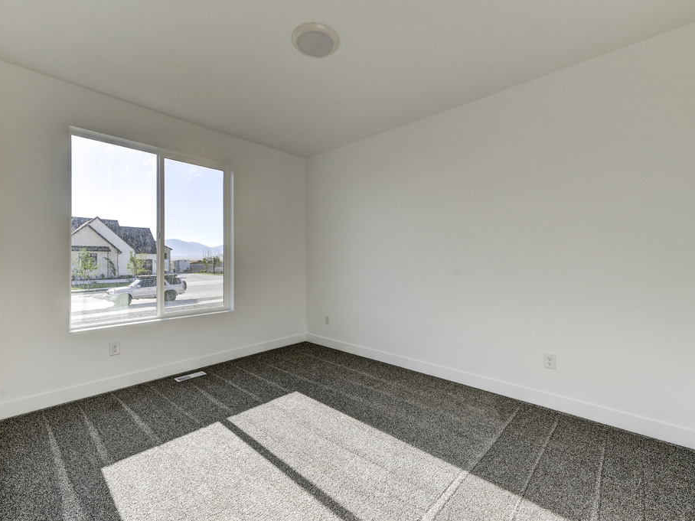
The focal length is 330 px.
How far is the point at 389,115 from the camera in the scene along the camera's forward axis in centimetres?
342

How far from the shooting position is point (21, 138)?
8.30 feet

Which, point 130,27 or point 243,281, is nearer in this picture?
point 130,27

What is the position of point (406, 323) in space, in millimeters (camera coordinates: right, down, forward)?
(648, 706, 3636)

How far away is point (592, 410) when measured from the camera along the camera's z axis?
245cm

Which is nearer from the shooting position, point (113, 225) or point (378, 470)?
point (378, 470)

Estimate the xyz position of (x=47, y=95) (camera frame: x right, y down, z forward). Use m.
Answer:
(-2.44, -1.34, 2.66)

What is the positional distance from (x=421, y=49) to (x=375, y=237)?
2020 millimetres

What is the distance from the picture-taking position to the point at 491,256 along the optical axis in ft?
9.82

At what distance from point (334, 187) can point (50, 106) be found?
9.35 ft

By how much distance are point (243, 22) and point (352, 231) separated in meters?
2.50

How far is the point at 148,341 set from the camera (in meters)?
3.21

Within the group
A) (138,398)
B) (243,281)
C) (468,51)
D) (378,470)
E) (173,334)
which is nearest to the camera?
(378,470)

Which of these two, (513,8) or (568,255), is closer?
(513,8)

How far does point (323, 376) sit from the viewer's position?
11.0 feet

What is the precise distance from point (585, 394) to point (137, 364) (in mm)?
3879

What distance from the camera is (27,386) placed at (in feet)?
8.36

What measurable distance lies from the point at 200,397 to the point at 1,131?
255 cm

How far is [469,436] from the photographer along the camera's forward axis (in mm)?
2252

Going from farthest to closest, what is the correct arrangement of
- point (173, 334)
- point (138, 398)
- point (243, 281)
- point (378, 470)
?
point (243, 281), point (173, 334), point (138, 398), point (378, 470)

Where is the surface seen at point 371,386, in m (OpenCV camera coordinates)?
(0.23, 1.20, 3.12)

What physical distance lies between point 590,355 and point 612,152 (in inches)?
59.0

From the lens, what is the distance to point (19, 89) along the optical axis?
2527 millimetres
